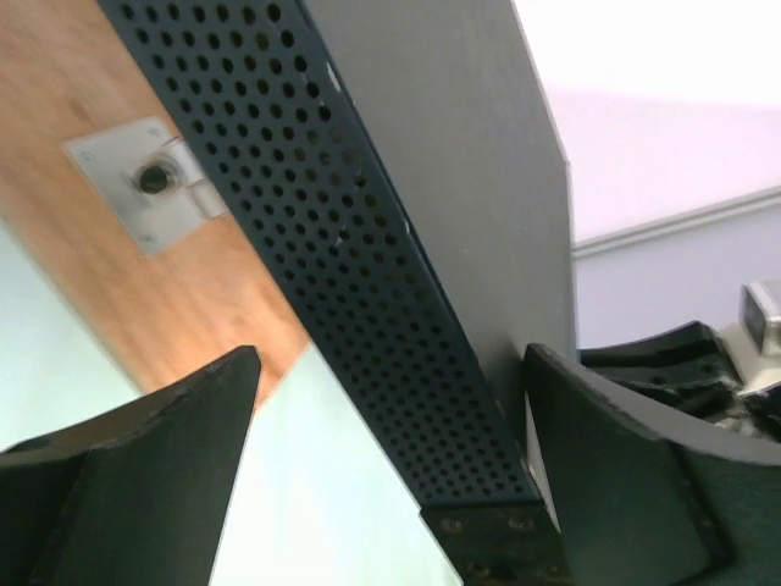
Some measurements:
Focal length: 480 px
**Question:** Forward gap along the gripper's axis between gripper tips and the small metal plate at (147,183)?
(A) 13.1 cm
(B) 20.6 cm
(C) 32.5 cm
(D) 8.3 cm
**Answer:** (B)

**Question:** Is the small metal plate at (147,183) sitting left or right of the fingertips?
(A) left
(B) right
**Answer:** (A)

